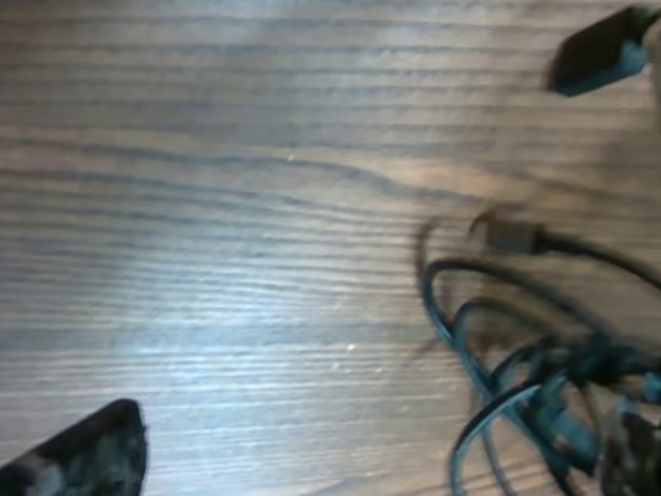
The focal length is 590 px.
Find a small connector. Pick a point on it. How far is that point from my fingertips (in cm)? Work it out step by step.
Where the fingertips would meet: at (377, 436), depth: about 9.5 cm
Small connector: at (599, 60), depth: about 21.4 cm
Ahead = object depth - fingertip depth = 21.4 - 9.5 = 11.9 cm
Right of the fingertips: about 8.0 cm
Down from the fingertips: about -9.6 cm
Straight-line distance = sqrt(ahead^2 + right^2 + down^2) = sqrt(11.9^2 + 8.0^2 + (-9.6)^2) = 17.3 cm
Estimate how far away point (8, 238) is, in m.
0.18
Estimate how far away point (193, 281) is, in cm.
20.8
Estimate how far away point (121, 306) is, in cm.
20.4
